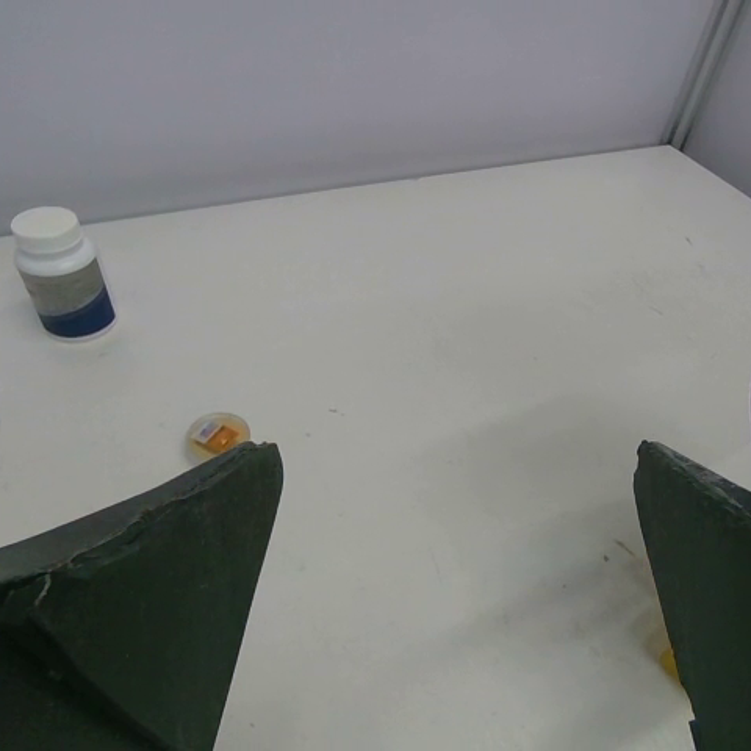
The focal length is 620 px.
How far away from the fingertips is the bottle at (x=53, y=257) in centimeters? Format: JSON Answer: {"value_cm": 38.0}
